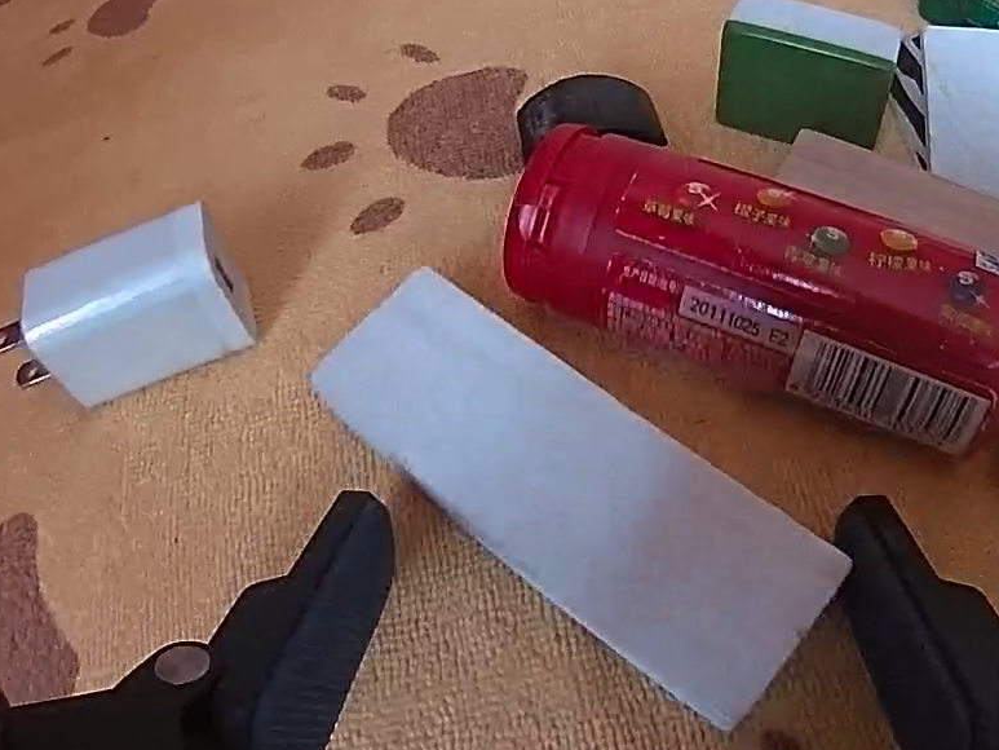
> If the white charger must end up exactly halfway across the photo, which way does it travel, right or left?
Right.
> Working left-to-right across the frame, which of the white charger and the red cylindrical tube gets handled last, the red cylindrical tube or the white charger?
The red cylindrical tube.
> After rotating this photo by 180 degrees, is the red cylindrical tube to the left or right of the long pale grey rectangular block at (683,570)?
Left.
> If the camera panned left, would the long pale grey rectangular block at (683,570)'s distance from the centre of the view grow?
Yes.
